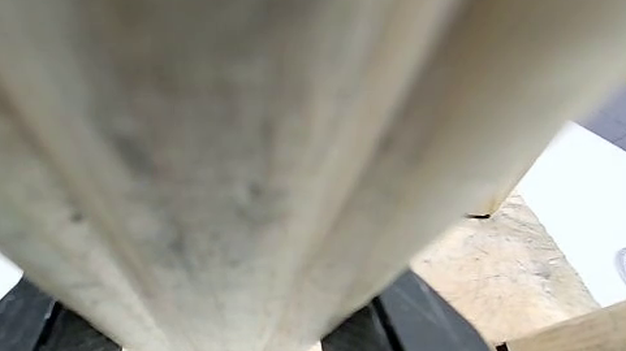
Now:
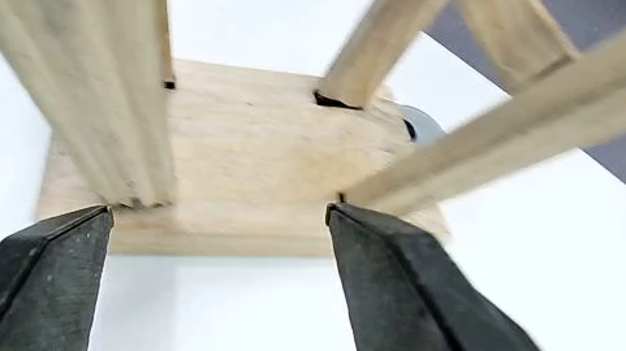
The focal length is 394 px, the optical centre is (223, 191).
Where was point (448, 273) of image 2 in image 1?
on the gripper
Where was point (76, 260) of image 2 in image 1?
on the gripper
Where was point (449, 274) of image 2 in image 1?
on the gripper
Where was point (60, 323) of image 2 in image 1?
on the gripper
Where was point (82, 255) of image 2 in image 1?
on the gripper
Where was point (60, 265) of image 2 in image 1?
on the gripper
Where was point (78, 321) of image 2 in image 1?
on the gripper
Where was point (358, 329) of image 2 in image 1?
on the gripper
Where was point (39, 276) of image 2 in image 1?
on the gripper
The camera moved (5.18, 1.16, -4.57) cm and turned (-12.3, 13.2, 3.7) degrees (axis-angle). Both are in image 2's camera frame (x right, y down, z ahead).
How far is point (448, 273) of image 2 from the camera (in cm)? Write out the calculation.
Same point in image 1: it moves with the camera, so can't triangulate
Depth: about 6.3 cm
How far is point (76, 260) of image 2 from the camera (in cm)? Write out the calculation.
Same point in image 1: it moves with the camera, so can't triangulate
Depth: about 8.3 cm
